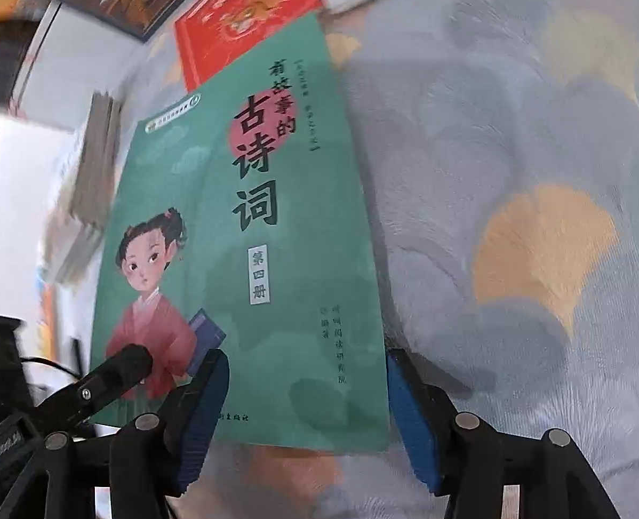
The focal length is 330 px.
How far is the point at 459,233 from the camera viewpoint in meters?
0.11

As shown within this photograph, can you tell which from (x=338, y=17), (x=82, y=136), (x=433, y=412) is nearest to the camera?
(x=433, y=412)

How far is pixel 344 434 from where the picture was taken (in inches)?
4.62

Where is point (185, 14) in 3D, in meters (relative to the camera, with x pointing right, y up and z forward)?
(-0.151, 0.290, 0.281)

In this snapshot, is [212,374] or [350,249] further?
[350,249]

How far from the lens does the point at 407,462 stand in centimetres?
11.1

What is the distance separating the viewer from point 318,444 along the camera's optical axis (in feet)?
0.40

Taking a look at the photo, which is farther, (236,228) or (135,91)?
(135,91)

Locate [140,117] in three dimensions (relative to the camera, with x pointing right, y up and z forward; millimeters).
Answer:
(-193, 158, 296)

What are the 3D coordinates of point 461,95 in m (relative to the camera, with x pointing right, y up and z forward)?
(0.059, 0.067, 0.114)

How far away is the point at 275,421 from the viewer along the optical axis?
0.424 feet

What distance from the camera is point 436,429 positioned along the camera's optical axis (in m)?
0.07

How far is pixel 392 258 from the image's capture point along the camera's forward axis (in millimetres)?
126

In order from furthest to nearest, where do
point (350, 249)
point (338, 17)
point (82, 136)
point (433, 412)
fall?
point (82, 136) → point (338, 17) → point (350, 249) → point (433, 412)

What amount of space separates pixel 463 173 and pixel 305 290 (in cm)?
7.8

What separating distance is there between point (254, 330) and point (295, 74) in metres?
0.14

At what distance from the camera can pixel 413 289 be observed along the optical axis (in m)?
0.12

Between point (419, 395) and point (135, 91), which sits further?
point (135, 91)

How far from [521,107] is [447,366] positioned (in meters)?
0.10

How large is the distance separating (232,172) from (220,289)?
0.06m

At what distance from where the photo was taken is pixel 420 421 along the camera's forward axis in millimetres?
77

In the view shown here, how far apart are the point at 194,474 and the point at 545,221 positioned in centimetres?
13.4

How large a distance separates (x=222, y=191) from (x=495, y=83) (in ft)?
0.47
